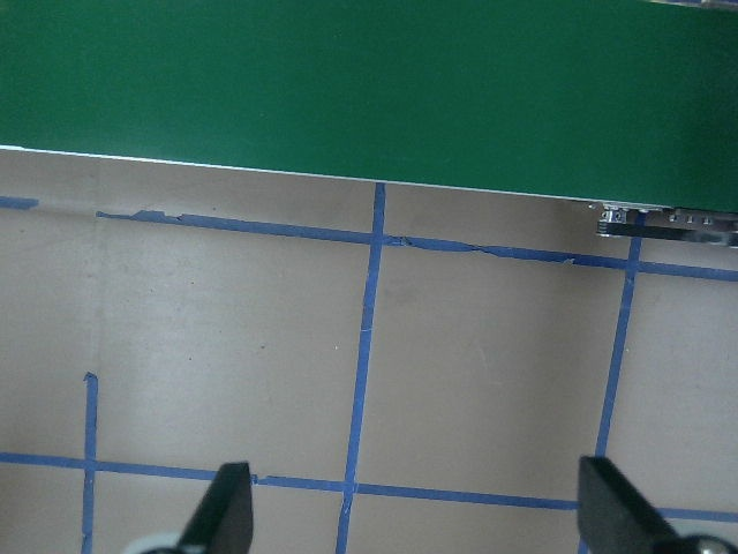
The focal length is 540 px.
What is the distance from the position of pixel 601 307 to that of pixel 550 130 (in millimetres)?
186

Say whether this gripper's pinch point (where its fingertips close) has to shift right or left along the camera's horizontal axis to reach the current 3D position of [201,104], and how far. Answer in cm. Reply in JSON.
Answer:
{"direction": "left", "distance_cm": 13.8}

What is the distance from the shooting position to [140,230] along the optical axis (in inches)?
18.94

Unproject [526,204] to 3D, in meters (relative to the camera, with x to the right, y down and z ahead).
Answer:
(0.140, -0.065, 0.486)

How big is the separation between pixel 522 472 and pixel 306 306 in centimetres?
26.4

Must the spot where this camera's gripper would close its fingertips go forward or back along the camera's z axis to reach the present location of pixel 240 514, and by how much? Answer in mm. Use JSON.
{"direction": "back", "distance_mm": 26}

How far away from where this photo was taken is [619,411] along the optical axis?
1.688 ft

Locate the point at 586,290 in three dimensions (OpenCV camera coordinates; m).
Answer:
(0.199, 0.012, 0.498)

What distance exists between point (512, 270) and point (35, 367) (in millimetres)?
451

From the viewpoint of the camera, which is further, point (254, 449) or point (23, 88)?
point (254, 449)

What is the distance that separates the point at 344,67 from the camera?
39.8 centimetres

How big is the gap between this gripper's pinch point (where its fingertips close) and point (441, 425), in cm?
36.6

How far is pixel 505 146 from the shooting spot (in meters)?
0.405

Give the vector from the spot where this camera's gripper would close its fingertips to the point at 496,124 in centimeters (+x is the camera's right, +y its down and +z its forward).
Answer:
(8.2, -17.3, 24.4)

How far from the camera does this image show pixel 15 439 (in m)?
0.504

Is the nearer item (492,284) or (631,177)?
(631,177)

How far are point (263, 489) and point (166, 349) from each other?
0.164 meters

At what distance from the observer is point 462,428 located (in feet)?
1.682

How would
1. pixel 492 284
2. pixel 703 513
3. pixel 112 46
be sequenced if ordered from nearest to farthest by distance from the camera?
pixel 112 46, pixel 492 284, pixel 703 513

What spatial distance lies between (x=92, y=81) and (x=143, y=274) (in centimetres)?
16.9

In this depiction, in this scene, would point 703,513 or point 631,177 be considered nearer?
point 631,177

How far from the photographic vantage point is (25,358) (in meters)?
0.494

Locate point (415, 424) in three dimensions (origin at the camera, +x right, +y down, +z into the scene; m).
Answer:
(0.042, 0.140, 0.511)

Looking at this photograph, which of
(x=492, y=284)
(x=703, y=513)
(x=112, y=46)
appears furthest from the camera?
(x=703, y=513)

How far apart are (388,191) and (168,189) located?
0.639ft

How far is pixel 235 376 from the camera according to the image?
1.644 ft

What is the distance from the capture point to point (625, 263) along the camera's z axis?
495mm
